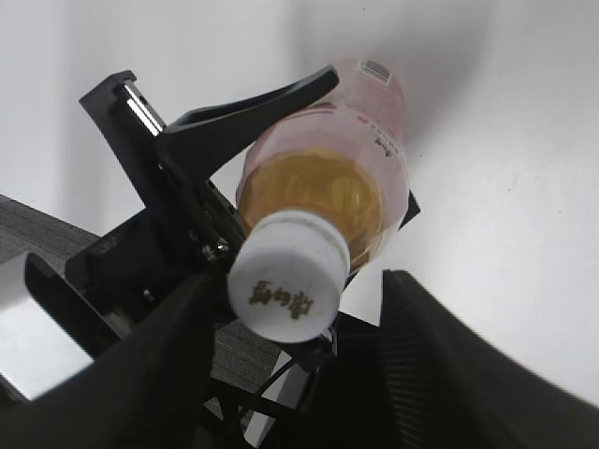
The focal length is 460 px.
### Going 0.9 centimetres along the direction the fingers point: short of the bottle at column 323, row 191 still? Write 1 for yes and 0 for no.
1

### Distance between end-effector fingertips and the cap at column 290, row 270?
Around 2.1 centimetres

### The gripper needs to line up with the bottle at column 323, row 191; what side-to-side move does that take?
Right 0.8 centimetres

